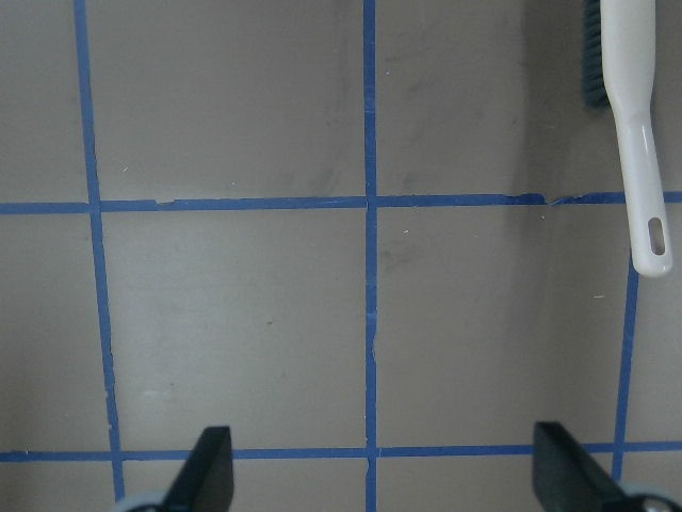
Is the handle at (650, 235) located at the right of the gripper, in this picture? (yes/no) yes
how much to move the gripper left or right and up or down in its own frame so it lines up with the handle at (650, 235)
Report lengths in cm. The in-plane displacement from the gripper axis to the handle at (650, 235) amounts to 21.4 centimeters to the right and 5.5 centimeters up.
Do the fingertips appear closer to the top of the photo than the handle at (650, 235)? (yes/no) No.
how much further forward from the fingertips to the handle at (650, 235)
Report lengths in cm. Measured along the approach axis, the fingertips are short of the handle at (650, 235) by 20.7 centimeters.
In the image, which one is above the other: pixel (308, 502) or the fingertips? In the image, the fingertips are above pixel (308, 502).
